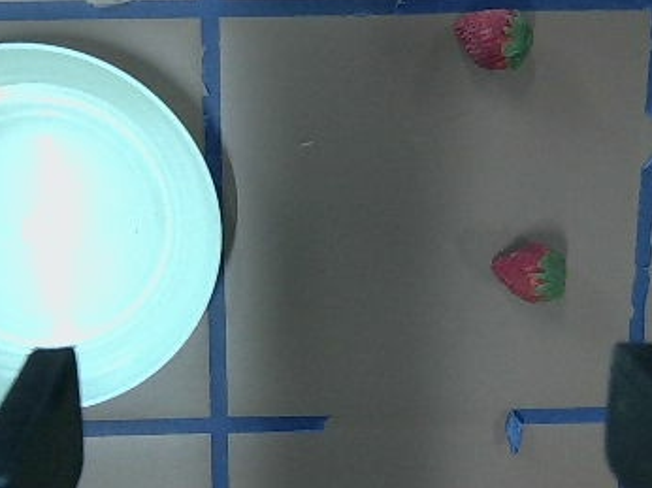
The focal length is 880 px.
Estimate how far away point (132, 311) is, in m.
0.483
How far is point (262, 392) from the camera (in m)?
0.502
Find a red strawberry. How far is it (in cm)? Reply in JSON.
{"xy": [496, 36], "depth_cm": 43.4}
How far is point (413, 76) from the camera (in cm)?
46.8
